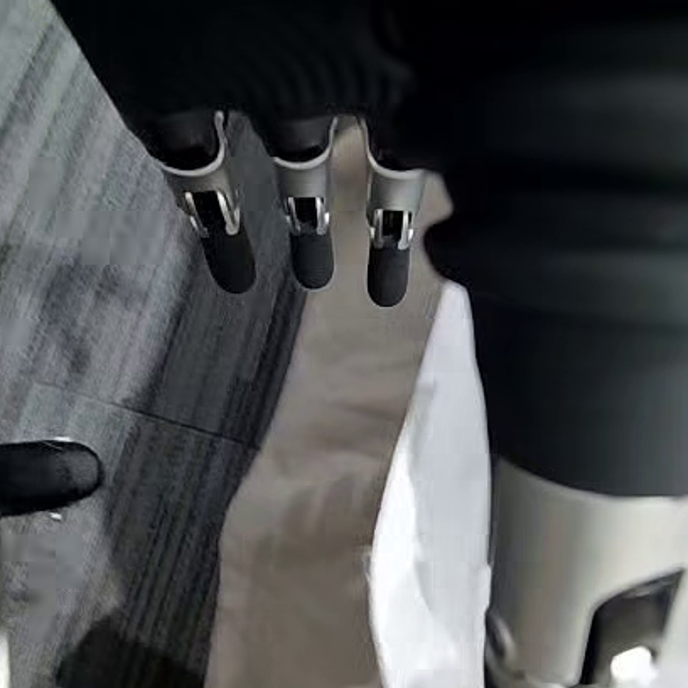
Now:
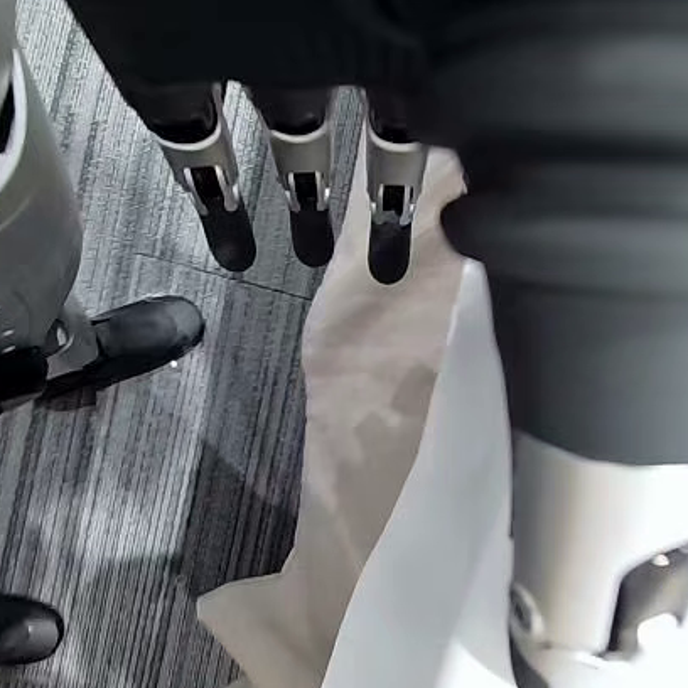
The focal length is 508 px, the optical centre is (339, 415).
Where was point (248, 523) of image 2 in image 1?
[129, 672]
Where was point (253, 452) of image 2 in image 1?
[143, 593]
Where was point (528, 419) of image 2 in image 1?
on the gripper
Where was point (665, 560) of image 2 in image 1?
on the gripper
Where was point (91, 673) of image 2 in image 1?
out of view
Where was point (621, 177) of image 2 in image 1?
on the gripper
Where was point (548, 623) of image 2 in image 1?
on the gripper
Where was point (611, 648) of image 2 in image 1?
on the gripper
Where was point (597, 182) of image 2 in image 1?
on the gripper
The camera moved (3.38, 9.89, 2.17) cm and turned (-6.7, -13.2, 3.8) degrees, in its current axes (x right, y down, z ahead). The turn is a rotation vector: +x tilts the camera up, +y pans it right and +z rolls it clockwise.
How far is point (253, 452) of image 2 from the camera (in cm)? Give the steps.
In image 1: (143, 593)
Lens distortion: small
Without the rotation = (143, 593) rotated by (6.7, 13.2, -3.8) degrees = (282, 528)
Parallax in y = 528 - 452 = 76 px
Pixels from centre = 528 - 415 = 113 px
Depth = (focal length * move down - pixels from centre * move ahead) / parallax = (508 * 9.89 - 113 * 2.17) / 76 = (5024.12 - 245.21) / 76 = 4778.91 / 76 = 62.9 cm
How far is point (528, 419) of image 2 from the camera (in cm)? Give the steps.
In image 1: it moves with the camera, so can't triangulate
Depth by eye ≈ 6.2 cm
